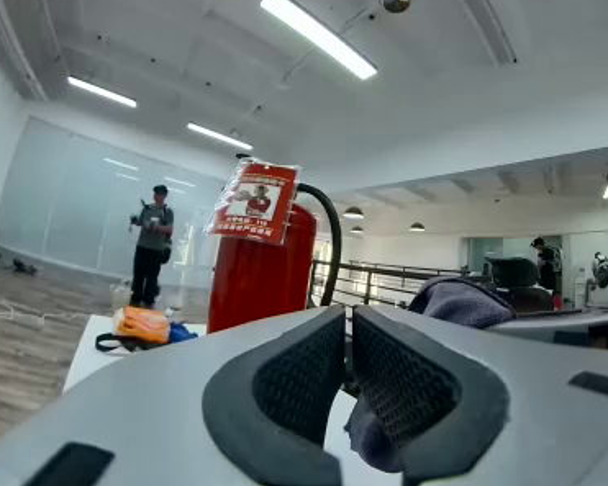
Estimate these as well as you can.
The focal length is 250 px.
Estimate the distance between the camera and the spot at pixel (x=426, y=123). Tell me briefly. The spot at pixel (x=426, y=123) sits about 2.69 meters away.
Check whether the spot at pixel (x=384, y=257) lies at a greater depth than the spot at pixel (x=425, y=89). Yes.
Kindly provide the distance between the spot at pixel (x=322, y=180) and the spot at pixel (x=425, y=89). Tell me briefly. Somewhere around 2.38 meters.
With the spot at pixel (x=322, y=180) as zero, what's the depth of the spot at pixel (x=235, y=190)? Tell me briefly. That's about -4.10 meters.
